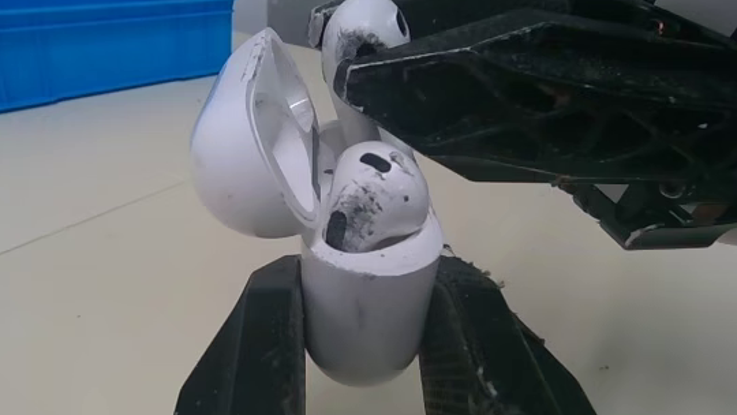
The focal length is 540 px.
**Question:** open gripper how much for the earbud at 380,201 in centimetres? Format: JSON
**Answer:** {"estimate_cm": 1.4}

**Question:** Estimate how far from the lens the earbud at 380,201 is. (Unit: centimetres) Format: JSON
**Answer:** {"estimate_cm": 7.0}

